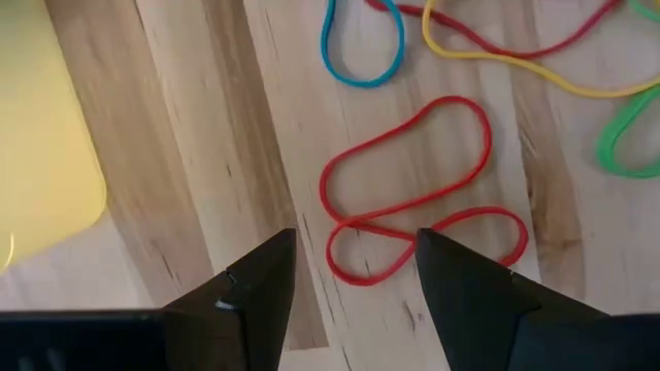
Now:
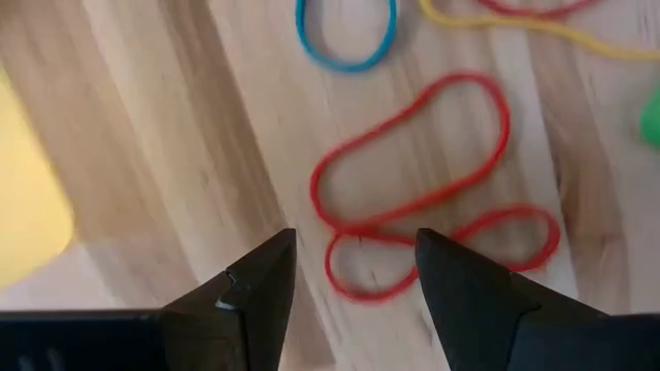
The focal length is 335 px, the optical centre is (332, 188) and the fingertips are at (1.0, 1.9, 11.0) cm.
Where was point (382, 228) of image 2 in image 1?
[379, 222]
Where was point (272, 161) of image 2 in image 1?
[289, 159]
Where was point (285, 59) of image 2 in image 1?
[308, 70]
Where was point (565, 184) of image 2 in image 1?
[535, 198]
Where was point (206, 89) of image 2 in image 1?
[239, 92]
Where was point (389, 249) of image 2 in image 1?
[383, 240]
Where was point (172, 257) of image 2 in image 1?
[191, 237]
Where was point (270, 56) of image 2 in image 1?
[296, 66]
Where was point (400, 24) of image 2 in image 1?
[406, 51]
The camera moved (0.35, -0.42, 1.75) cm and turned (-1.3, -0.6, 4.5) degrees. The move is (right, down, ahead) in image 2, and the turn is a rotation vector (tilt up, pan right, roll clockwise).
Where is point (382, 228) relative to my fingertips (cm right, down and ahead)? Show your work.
Match in image 1: (379, 222)
Lens distortion: small
Without the rotation = (379, 222) rotated by (1.3, 0.6, -4.5) degrees = (385, 210)
Parallax in y = 210 − 228 = -18 px
Pixels from centre = 210 − 188 = 22 px
Depth = (focal length × move down − pixels from centre × move ahead) / parallax = (335 × (-0.42) − 22 × 1.75) / (-18) = (-140.7 − 38.5) / (-18) = -179.2 / (-18) = 10.0 cm
Right of the camera = (x − centre x) × depth / focal length = (382 − 332) × 10.0 / 335 = 1.5 cm
Down from the camera = (y − centre y) × depth / focal length = (228 − 188) × 10.0 / 335 = 1.2 cm
From the fingertips = (right, down, depth) − fingertips = (1.5, 1.2, 10.0) − (1.0, 1.9, 11.0) = (0.5, -0.7, -1.0) cm
Between the fingers? yes
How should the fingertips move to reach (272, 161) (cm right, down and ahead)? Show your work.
Match in image 1: (289, 159)
Lens distortion: small
Without the rotation = (289, 159) rotated by (1.3, 0.6, -4.5) degrees = (290, 155)
Parallax in x = 290 − 272 = 18 px
Pixels from centre = 290 − 332 = -42 px
Depth = (focal length × move right − pixels from centre × move ahead) / parallax = (335 × 0.35 − (-42) × 1.75) / 18 = (117.25 − (-73.5)) / 18 = 190.75 / 18 = 10.6 cm
Right of the camera = (x − centre x) × depth / focal length = (272 − 332) × 10.6 / 335 = -1.9 cm
Down from the camera = (y − centre y) × depth / focal length = (161 − 188) × 10.6 / 335 = -0.9 cm
From the fingertips = (right, down, depth) − fingertips = (-1.9, -0.9, 10.6) − (1.0, 1.9, 11.0) = (-2.9, -2.8, -0.4) cm
Between the fingers? no
